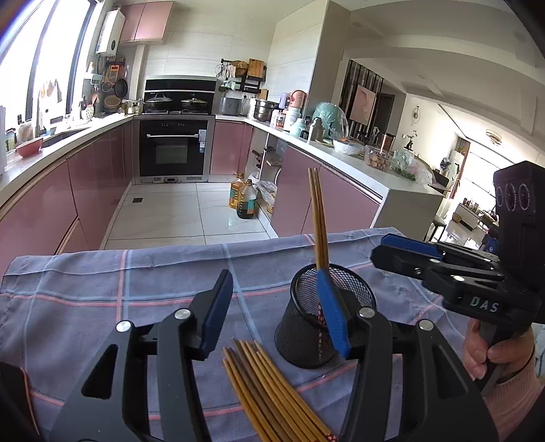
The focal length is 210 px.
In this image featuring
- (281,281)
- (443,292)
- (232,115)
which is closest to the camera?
(443,292)

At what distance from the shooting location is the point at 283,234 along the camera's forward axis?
1.464 meters

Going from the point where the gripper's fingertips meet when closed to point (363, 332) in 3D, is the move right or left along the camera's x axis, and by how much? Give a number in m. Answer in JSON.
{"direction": "right", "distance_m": 0.037}

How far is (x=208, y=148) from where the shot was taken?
7.034 feet

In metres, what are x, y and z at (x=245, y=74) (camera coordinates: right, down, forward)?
(-0.374, -1.895, 2.230)

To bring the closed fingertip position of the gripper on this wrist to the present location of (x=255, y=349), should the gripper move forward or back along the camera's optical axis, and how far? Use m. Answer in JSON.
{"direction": "forward", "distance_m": 0.079}

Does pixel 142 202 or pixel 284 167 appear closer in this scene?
pixel 284 167

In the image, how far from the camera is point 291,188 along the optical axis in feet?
4.359

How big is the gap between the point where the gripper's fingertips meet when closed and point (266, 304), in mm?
163

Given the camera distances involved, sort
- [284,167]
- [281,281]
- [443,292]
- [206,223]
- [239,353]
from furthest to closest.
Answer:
[206,223] > [284,167] > [281,281] > [239,353] > [443,292]

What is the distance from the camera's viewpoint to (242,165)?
7.650 ft

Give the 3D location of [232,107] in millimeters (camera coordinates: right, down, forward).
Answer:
(-474, -1278, 2109)

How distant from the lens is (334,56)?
1404 millimetres

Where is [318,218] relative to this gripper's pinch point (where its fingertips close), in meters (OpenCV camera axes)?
(0.045, -0.037, 0.082)

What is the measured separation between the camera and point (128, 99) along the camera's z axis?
1790 millimetres

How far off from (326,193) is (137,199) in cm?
177.0

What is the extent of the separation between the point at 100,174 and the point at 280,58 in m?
2.231

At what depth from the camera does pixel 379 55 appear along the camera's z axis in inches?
81.44

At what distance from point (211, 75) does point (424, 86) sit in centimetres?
382.7

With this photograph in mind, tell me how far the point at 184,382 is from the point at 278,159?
1640 millimetres

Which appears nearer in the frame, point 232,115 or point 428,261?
point 428,261

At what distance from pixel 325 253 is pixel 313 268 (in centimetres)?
2.1

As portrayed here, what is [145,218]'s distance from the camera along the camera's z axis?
1546mm

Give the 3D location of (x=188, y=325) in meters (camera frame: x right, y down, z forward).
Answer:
(-0.035, 0.043, 0.072)

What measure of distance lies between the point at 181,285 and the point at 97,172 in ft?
4.280

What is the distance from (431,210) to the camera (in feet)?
2.864

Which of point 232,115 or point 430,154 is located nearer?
point 232,115
